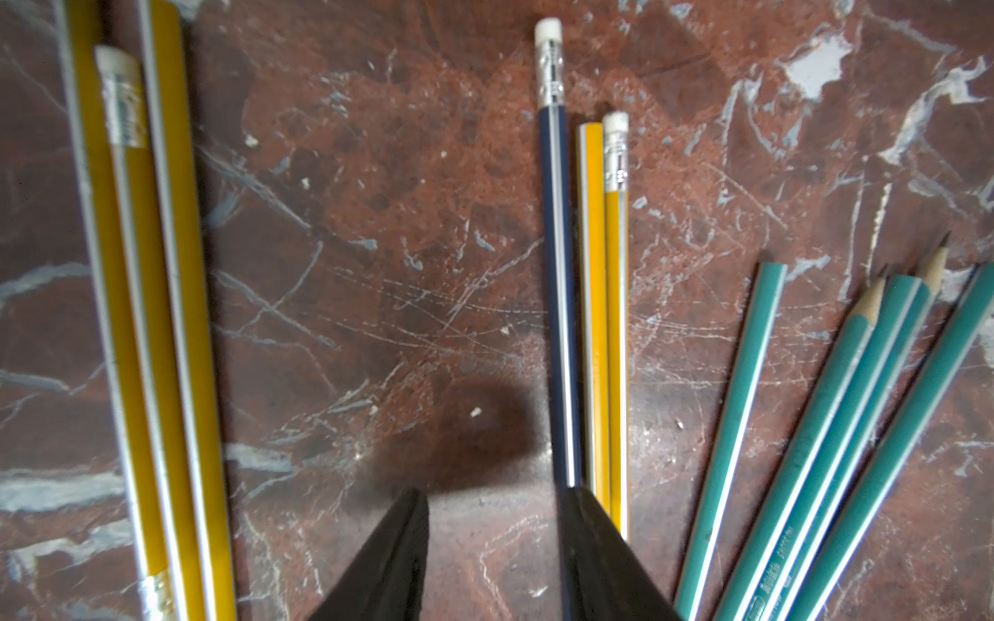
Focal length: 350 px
gripper advance to level with the yellow pencil located at (588, 134)	40 mm
lateral correction for the yellow pencil located at (588, 134)	right
